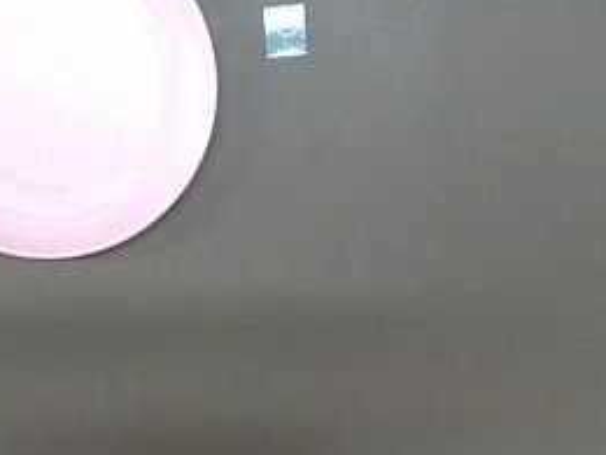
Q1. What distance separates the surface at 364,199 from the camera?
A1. Looks like 0.567 m.

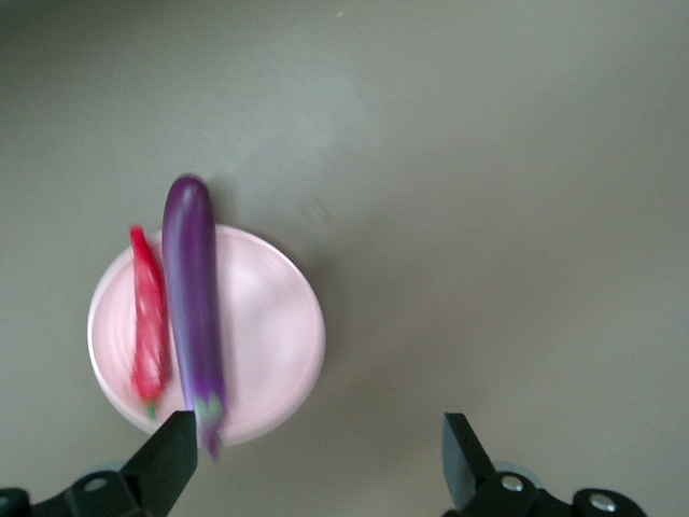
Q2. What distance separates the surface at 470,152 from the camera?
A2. Looks like 0.405 m.

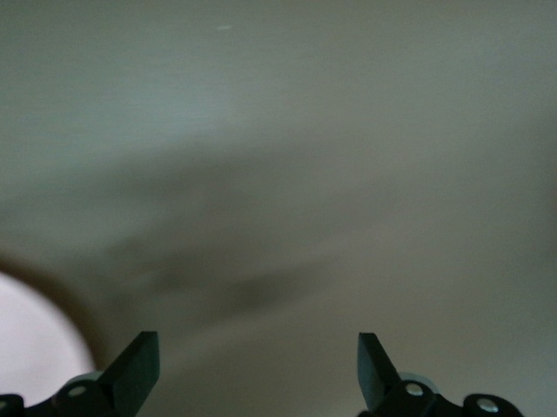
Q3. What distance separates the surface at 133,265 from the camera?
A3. Looks like 0.242 m.

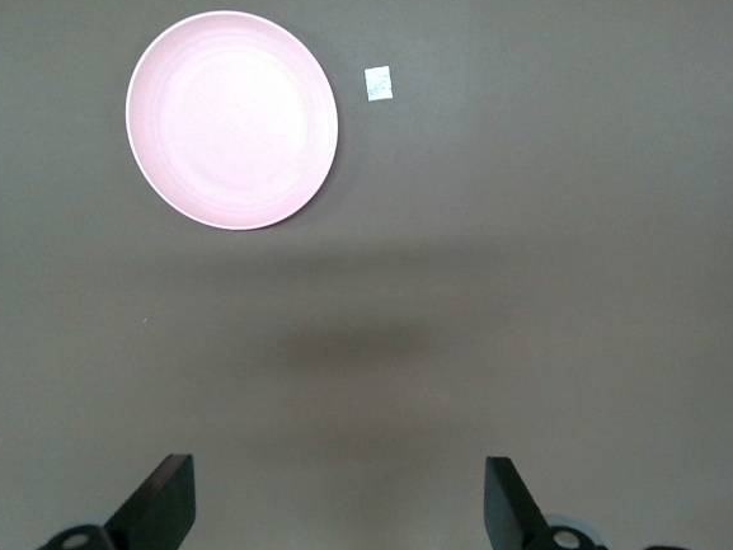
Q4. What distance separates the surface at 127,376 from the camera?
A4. Looks like 0.551 m.

